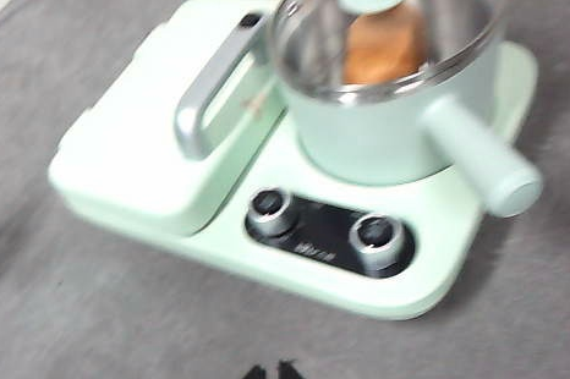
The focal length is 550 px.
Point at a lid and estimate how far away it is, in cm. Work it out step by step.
Position in the image: (312, 9)
Edges: (270, 32), (494, 32)
Apparent size = 494 - 270 = 224 px
Actual size ≈ 14.6 cm
Distance = focal length · actual size / apparent size = 550 · 14.6 / 224 = 35.8 cm
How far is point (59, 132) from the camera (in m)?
0.660
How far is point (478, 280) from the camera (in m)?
0.405
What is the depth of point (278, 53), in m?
0.380
